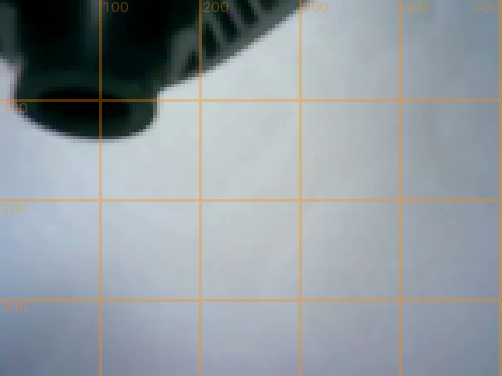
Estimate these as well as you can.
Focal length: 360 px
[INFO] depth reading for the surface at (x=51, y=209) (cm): 20.3
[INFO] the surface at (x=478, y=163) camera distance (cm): 18.6
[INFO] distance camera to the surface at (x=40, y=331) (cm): 24.2
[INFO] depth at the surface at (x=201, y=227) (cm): 20.5
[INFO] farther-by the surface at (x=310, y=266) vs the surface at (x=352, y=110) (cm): 3.9
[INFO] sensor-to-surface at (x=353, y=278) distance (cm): 21.7
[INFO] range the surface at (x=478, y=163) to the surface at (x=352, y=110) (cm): 7.4
